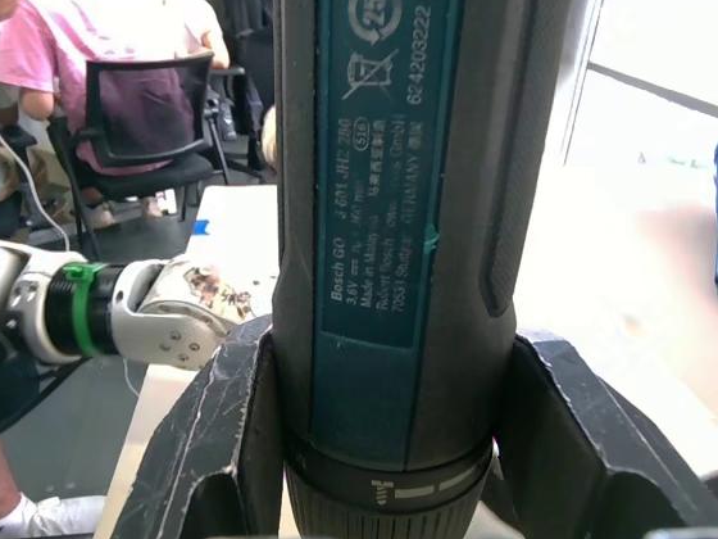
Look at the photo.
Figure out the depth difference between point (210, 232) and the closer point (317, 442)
45.9 centimeters
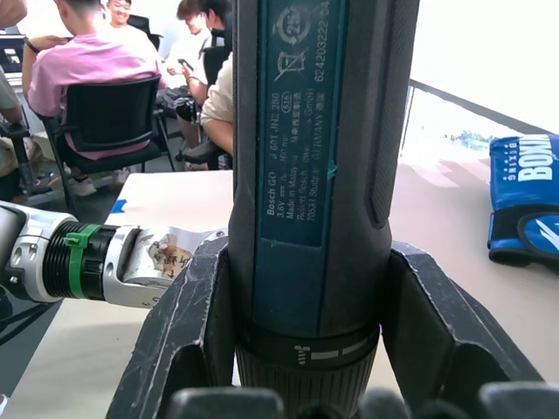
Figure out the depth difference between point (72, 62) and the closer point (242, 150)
124.3 centimeters
